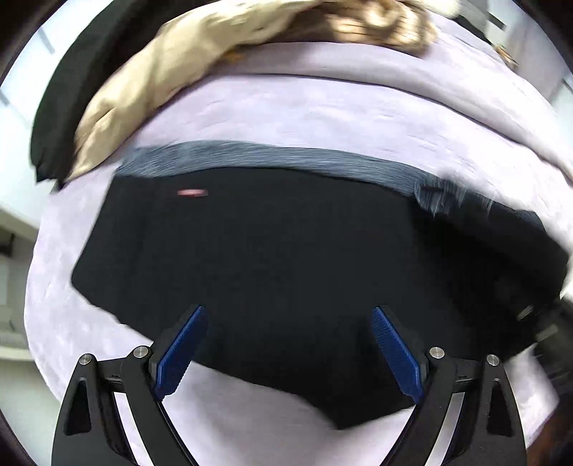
- farther from camera (point 389,328 vs point 241,160): point 241,160
- farther from viewpoint point 313,193 vs point 420,150: point 420,150
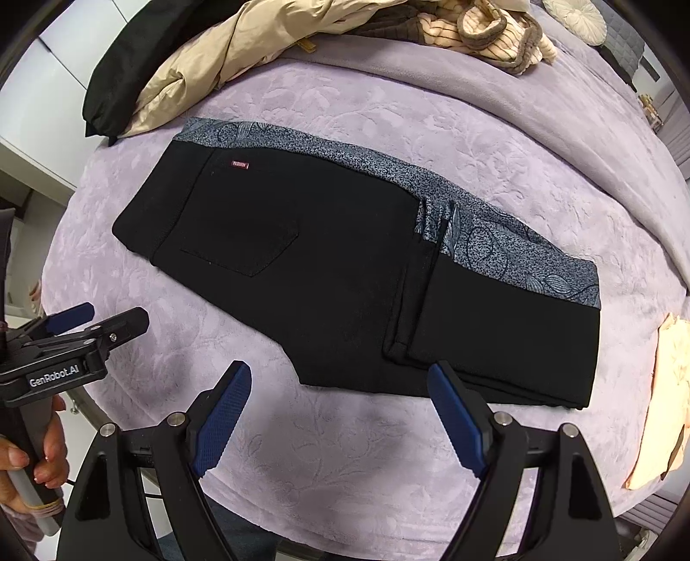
- farther from camera (point 509,419 vs point 293,144): point 293,144
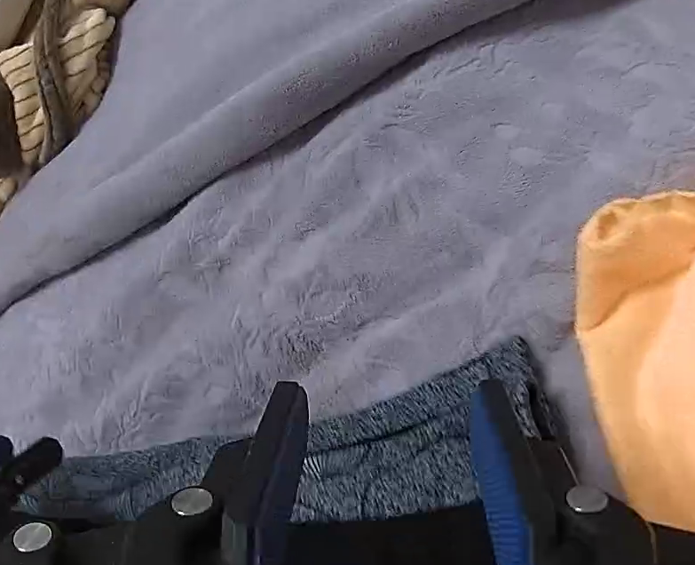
- farther from camera (point 491,13 vs point 535,308): point 491,13
